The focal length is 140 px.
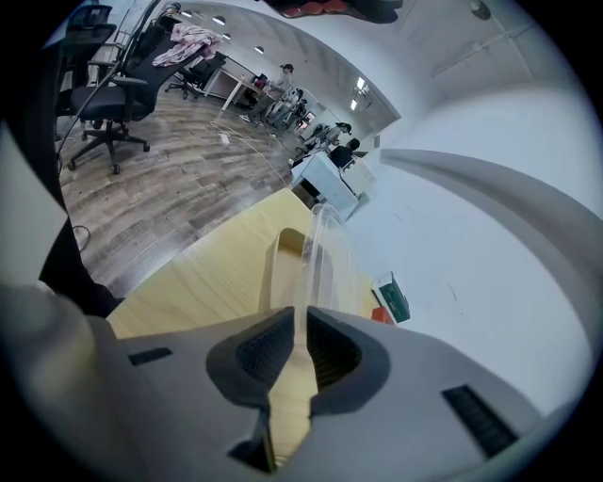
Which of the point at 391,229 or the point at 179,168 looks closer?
the point at 391,229

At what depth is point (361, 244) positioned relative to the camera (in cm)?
95.8

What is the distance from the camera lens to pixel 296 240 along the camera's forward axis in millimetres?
240

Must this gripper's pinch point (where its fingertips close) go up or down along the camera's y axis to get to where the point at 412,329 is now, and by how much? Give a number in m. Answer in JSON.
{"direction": "down", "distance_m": 0.260}

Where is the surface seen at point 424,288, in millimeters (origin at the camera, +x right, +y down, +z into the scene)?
(475, 193, 431)

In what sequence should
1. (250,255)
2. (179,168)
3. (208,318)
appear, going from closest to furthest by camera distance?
(208,318) < (250,255) < (179,168)

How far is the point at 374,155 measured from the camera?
6.524ft

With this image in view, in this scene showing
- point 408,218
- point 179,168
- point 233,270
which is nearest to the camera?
point 233,270

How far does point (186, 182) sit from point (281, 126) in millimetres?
4229

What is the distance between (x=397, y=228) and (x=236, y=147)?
2168 mm

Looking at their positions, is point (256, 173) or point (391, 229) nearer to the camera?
point (391, 229)

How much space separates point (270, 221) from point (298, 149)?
463.0cm

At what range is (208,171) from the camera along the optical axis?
44.99 inches

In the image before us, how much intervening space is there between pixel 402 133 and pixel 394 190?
151.6 cm

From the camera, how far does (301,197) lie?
2.36 meters

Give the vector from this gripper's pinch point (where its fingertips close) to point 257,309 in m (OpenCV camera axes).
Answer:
(-0.047, 0.034, 0.054)

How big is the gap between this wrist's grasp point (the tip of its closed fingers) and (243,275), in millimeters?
94

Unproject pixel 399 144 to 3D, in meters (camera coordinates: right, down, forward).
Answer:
(1.188, -1.146, 1.341)

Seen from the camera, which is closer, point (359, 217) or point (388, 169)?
point (359, 217)

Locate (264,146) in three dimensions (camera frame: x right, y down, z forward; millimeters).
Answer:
(-707, -1767, 2400)

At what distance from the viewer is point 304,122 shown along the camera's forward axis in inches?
153.15

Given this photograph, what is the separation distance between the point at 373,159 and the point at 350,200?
53.48 inches

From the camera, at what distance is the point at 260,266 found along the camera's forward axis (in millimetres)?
197

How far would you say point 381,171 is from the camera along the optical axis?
1619mm

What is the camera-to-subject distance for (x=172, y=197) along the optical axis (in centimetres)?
78.3

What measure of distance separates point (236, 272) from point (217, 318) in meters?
0.06

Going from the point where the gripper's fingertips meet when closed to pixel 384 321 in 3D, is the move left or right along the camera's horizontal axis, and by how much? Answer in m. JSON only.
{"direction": "right", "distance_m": 0.217}
